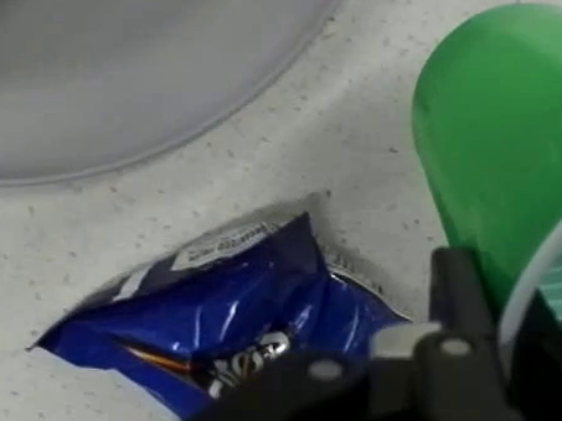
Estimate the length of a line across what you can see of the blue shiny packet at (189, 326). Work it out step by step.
Physical size ≈ 10.6 cm
Endpoints: (79, 367), (346, 270)
Size in pixels = √((346 − 79)² + (367 − 270)²) = 284 px
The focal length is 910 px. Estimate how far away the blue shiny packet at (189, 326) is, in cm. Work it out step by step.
Depth = focal length × physical size ÷ size in pixels = 910 × 10.6 ÷ 284 = 34.0 cm
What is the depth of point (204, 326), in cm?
32.0
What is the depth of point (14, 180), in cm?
32.3
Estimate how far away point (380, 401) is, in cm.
12.4
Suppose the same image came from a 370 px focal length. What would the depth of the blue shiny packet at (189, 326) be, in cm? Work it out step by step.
Depth = focal length × physical size ÷ size in pixels = 370 × 10.6 ÷ 284 = 13.8 cm
